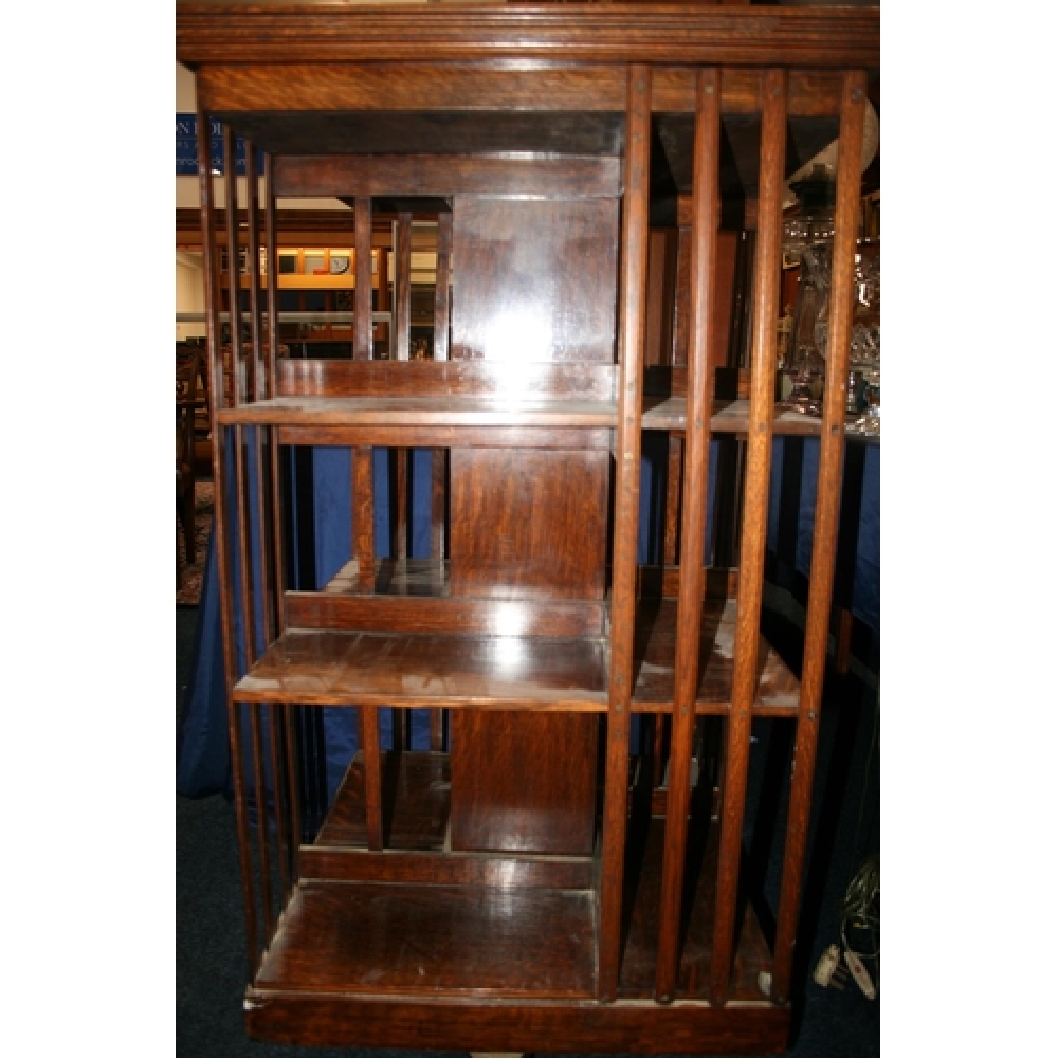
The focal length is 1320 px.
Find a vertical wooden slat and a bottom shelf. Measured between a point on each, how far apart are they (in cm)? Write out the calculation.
Vertical wooden slat: pixel (625, 530), depth ≈ 130.4 cm
Bottom shelf: pixel (491, 949), depth ≈ 149.3 cm
Offset in the image plane ≈ 49.5 cm
Depth offset = 149.3 − 130.4 = 18.9 cm
Total distance = √(offset in the image plane² + depth offset²) = √(49.5² + 18.9²) = 53.0 cm
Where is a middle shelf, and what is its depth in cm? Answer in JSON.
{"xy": [494, 657], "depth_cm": 146.8}
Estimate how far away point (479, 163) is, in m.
1.48
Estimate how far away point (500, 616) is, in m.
1.54
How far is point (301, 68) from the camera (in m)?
1.28
